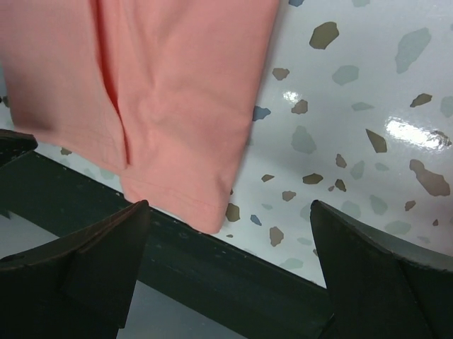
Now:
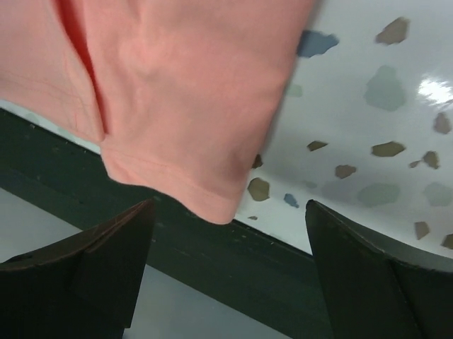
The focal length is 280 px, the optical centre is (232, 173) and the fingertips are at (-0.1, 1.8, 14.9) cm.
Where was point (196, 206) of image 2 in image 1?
[191, 218]
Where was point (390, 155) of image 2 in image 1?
[315, 183]
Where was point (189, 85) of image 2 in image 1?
[186, 128]
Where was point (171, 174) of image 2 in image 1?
[172, 195]
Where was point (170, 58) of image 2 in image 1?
[173, 111]
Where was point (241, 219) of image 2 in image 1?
[220, 237]
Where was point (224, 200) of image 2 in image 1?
[212, 213]
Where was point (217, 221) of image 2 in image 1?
[208, 231]
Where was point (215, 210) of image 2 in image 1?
[206, 221]
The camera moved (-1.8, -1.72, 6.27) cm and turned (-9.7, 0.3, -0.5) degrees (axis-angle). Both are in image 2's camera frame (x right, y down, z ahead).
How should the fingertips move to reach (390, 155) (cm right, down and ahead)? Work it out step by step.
Match in image 1: (315, 183)
Lens distortion: small
With the camera's turn undone = (315, 183) rotated by (9.7, -0.3, 0.5) degrees = (314, 136)
Shift in x = 314 − 390 = -76 px
Pixels from centre = 314 − 232 = 82 px
Depth = (focal length × move right − pixels from centre × move ahead) / shift = (280 × (-1.8) − 82 × 6.27) / (-76) = (-504 − 514.14) / (-76) = -1018.14 / (-76) = 13.4 cm
Right of the camera = (x − centre x) × depth / focal length = (390 − 232) × 13.4 / 280 = 7.6 cm
Down from the camera = (y − centre y) × depth / focal length = (155 − 173) × 13.4 / 280 = -0.9 cm
Offset = (right, down, depth) − fingertips = (7.6, -0.9, 13.4) − (-0.1, 1.8, 14.9) = (7.7, -2.7, -1.5) cm
Between the fingers? no
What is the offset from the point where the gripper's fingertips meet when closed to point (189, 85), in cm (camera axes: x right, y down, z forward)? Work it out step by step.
Match in image 1: (186, 128)
Lens distortion: small
With the camera's turn undone = (186, 128) rotated by (9.7, -0.3, 0.5) degrees = (183, 77)
Shift in y = 77 − 85 = -8 px, too small to triangulate
Depth by eye ≈ 13.9 cm
Right of the camera = (x − centre x) × depth / focal length = (189 − 232) × 13.9 / 280 = -2.1 cm
Down from the camera = (y − centre y) × depth / focal length = (85 − 173) × 13.9 / 280 = -4.4 cm
Offset = (right, down, depth) − fingertips = (-2.1, -4.4, 13.9) − (-0.1, 1.8, 14.9) = (-2.0, -6.2, -1.0) cm
Between the fingers? no
